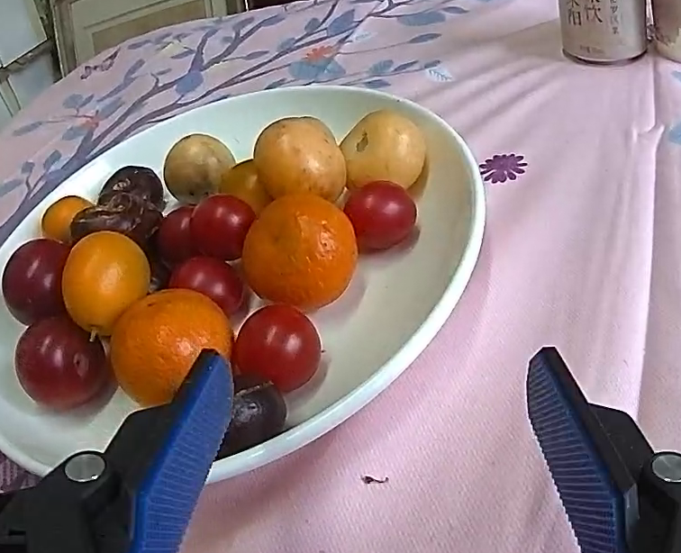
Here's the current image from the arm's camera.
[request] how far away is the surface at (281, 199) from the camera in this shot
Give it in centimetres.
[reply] 21.7 centimetres
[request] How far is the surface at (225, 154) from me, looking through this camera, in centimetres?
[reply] 29.0 centimetres
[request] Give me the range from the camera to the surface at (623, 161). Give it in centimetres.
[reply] 24.9 centimetres
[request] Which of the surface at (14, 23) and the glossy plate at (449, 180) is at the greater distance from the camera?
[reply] The surface at (14, 23)
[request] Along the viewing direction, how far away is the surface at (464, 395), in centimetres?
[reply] 18.5 centimetres
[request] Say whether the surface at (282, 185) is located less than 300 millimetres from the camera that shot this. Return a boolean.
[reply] True
